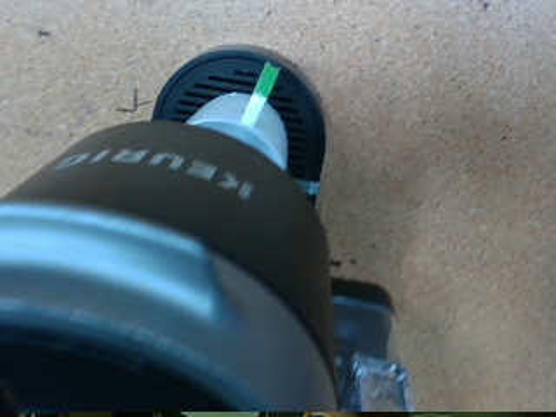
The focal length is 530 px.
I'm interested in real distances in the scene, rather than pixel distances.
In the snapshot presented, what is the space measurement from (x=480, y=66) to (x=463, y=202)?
100 millimetres

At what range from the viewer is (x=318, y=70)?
36.8cm

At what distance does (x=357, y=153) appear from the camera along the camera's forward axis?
391 mm

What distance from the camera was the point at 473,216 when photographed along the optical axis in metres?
0.407

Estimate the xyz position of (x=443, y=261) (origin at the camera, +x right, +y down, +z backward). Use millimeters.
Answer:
(125, 43, -425)

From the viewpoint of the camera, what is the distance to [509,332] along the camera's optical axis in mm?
450

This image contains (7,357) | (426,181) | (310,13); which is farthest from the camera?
(426,181)

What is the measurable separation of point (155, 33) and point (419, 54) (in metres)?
0.180

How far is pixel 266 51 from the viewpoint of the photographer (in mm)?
354

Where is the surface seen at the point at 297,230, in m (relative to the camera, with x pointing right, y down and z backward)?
(0.003, 0.007, -0.162)

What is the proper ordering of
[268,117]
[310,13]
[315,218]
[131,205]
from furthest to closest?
[310,13] > [268,117] > [315,218] > [131,205]

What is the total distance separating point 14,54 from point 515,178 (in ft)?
1.211

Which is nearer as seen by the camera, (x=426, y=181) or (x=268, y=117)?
(x=268, y=117)

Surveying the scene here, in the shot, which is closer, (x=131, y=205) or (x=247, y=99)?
(x=131, y=205)

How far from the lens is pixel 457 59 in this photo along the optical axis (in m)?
0.360

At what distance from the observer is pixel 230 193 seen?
146 mm

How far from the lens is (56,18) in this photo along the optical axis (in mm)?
363

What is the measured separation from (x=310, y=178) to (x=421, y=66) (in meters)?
0.106

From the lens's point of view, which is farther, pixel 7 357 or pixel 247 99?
pixel 247 99

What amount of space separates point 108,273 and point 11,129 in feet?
1.189

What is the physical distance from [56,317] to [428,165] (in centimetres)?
34.0

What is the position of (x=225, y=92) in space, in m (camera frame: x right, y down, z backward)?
(-0.041, -0.075, -0.348)

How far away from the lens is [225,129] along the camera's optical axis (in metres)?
0.265
